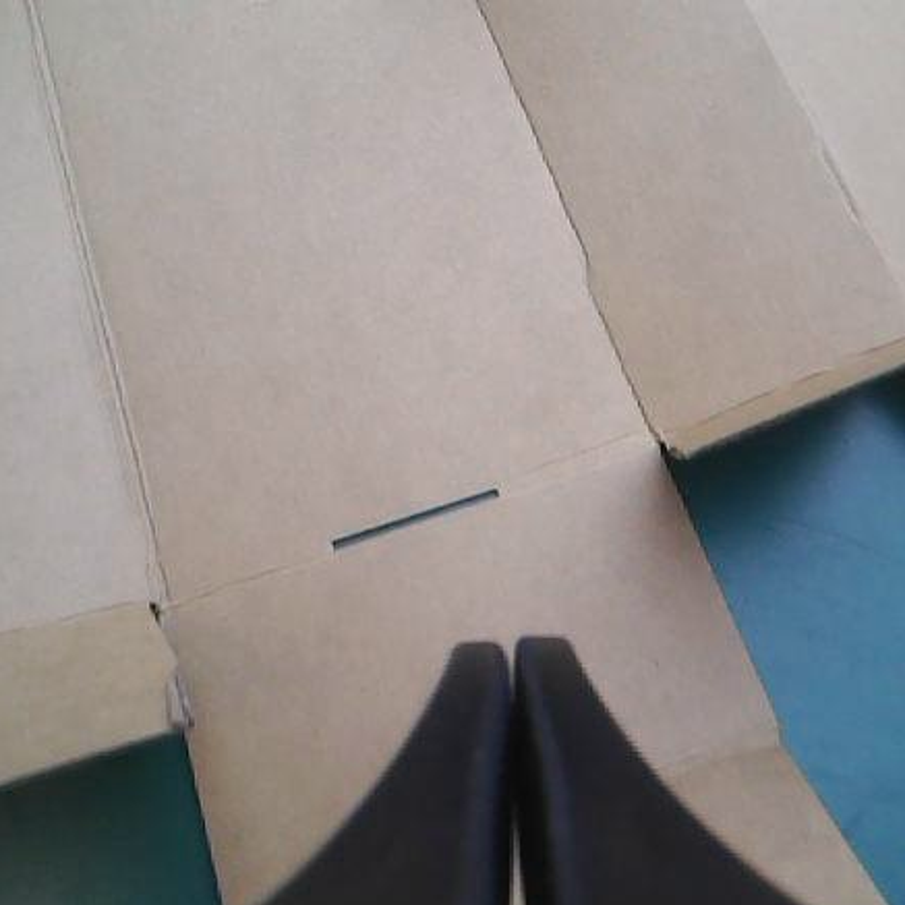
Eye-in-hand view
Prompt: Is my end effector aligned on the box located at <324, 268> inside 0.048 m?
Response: no

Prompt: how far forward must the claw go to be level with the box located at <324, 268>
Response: 27.7 cm

